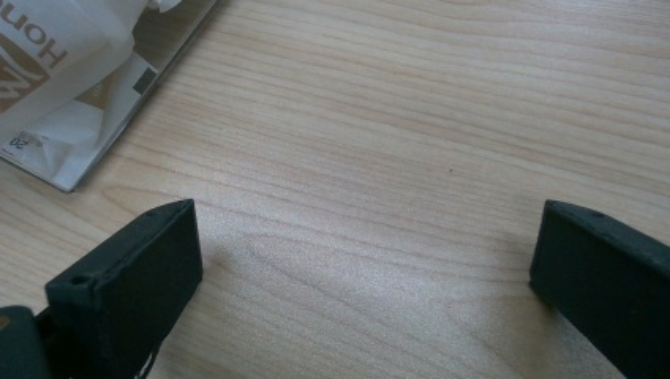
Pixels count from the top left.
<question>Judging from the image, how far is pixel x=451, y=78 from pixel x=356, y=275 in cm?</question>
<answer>around 8.0 centimetres</answer>
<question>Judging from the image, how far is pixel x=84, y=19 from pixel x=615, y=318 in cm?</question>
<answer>around 14.2 centimetres</answer>
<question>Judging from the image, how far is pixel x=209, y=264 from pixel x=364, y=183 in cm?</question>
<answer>around 5.2 centimetres</answer>
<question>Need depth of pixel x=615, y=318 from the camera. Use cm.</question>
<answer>around 6.1 centimetres</answer>
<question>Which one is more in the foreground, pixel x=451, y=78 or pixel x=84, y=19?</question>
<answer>pixel x=84, y=19</answer>
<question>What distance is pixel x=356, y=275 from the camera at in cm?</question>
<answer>around 9.6 centimetres</answer>
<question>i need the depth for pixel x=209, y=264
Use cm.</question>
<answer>around 9.9 centimetres</answer>
